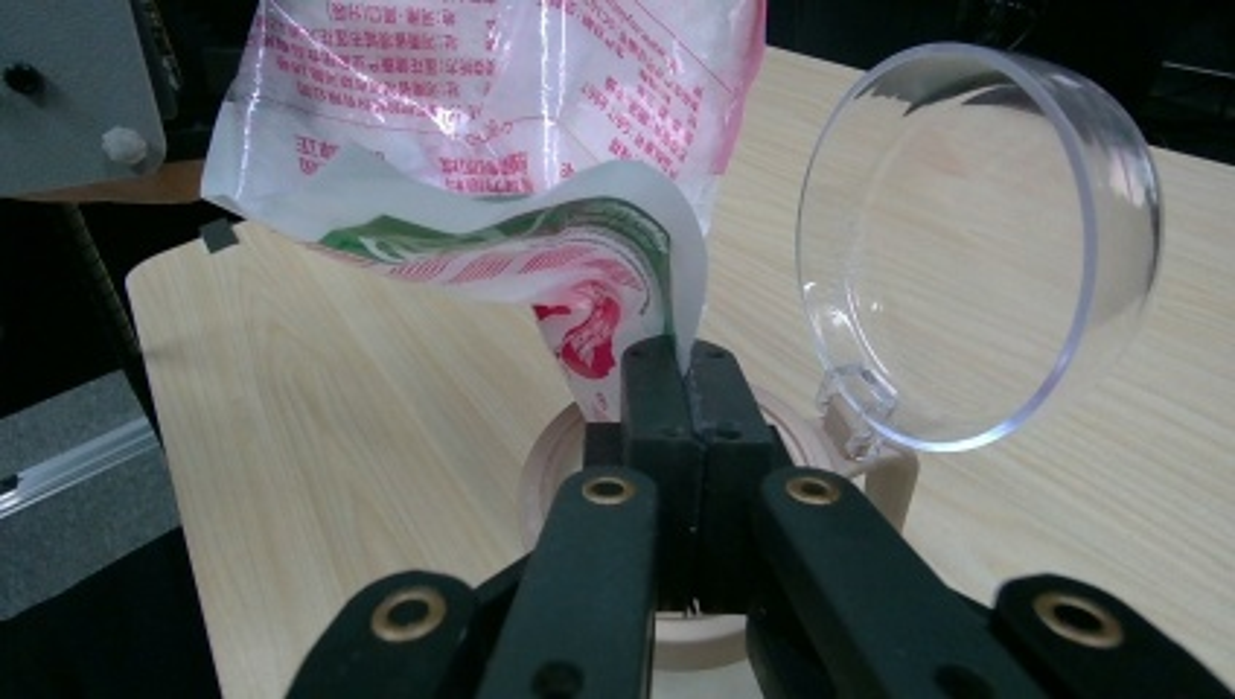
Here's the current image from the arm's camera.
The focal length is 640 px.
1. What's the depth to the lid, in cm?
14.7cm, roughly.
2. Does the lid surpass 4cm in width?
yes
